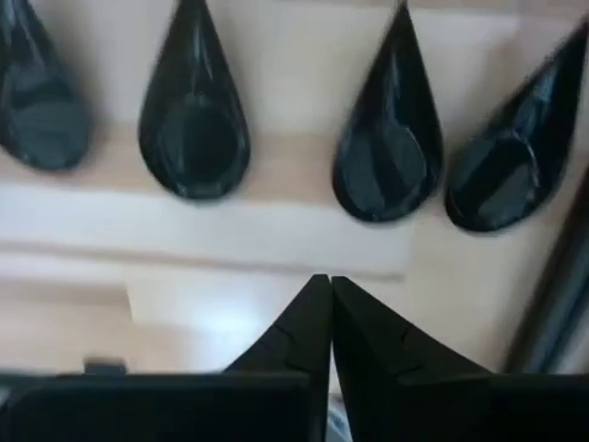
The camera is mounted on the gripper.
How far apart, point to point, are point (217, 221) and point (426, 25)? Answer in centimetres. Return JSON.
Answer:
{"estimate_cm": 13.2}
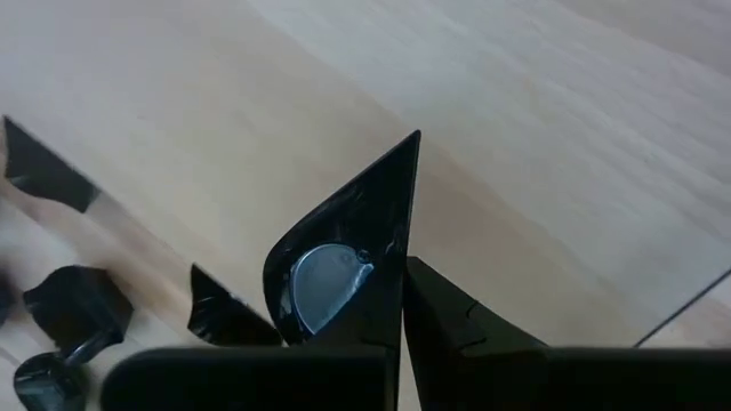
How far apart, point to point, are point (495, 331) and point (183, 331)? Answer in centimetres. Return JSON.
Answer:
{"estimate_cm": 38.5}
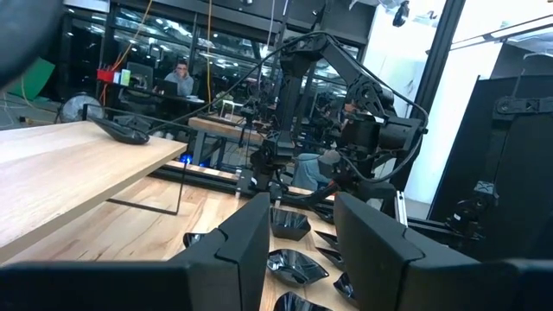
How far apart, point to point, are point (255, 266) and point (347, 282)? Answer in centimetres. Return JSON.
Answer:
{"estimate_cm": 41.2}
